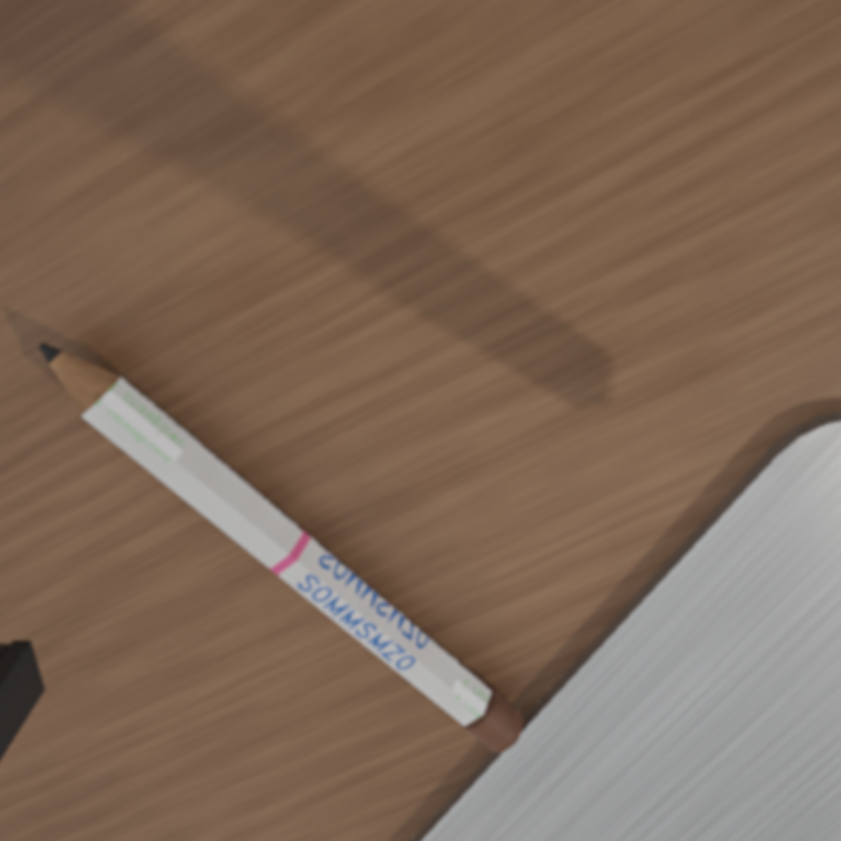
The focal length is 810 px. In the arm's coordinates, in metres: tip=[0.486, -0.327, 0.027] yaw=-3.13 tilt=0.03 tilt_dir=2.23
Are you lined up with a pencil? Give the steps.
Pencil: at (283, 547)
Going straight down, the gripper lands at: (471, 521)
Gap right in the picture ≈ -0.026 m
Gap up in the picture ≈ 0.000 m
Picture right, in the arm's axes = (cos(yaw), sin(yaw)) = (cos(-3.13), sin(-3.13)) = (-1.000, -0.012)
Picture up, in the arm's axes = (-sin(yaw), cos(yaw)) = (0.012, -1.000)
Move = gap right * picture right + gap up * picture up = -0.026 * (-1.000, -0.012) + 0.000 * (0.012, -1.000) = (0.026, 0.000) m
New position = tip + move = (0.486, -0.327) + (0.026, 0.000) = (0.512, -0.327) m
Distance to move = sqrt(0.026^2 + 0.000^2) = 0.026 m
Lined up (within 0.02 m)? 0.026 >= 0.02, so no
